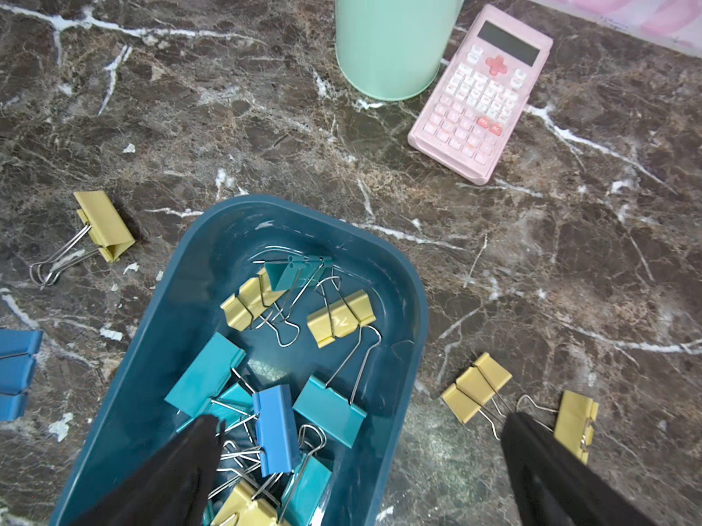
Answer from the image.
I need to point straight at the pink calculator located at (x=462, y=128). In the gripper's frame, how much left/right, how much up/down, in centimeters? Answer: right 9.2 cm; up 7.1 cm
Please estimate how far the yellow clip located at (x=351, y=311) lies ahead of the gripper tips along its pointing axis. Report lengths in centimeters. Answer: 12.7 cm
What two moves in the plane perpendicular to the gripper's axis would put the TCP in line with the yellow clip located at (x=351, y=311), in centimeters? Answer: left 0.7 cm; down 4.5 cm
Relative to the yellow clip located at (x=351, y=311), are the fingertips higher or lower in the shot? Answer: lower
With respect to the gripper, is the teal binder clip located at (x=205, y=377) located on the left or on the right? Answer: left
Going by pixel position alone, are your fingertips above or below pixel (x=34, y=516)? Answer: above
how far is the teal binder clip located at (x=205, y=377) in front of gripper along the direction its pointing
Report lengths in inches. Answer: 3.5 in
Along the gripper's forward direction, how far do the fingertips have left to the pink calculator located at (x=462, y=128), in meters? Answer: 0.228 m
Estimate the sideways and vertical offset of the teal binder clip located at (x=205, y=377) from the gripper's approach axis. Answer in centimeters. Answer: left 11.0 cm; down 7.2 cm
